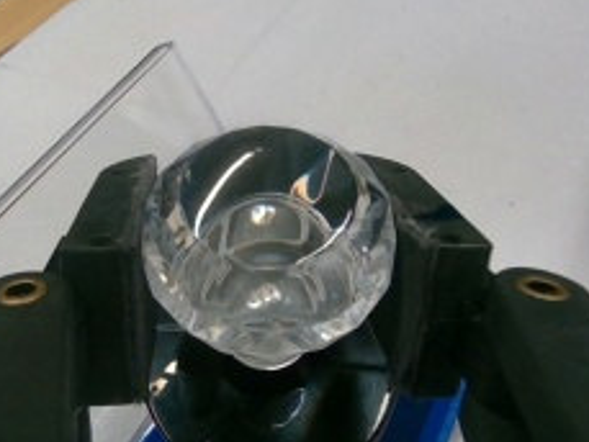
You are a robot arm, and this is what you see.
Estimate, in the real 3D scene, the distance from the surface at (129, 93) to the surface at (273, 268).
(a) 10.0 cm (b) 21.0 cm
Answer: a
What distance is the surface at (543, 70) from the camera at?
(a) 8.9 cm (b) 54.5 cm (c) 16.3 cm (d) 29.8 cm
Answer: d
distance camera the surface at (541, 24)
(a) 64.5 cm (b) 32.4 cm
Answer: b
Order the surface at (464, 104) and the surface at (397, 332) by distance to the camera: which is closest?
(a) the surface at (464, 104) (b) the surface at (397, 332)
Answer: b
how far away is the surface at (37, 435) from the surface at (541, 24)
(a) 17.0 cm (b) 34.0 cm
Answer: b
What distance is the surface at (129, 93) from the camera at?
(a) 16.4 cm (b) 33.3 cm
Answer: a
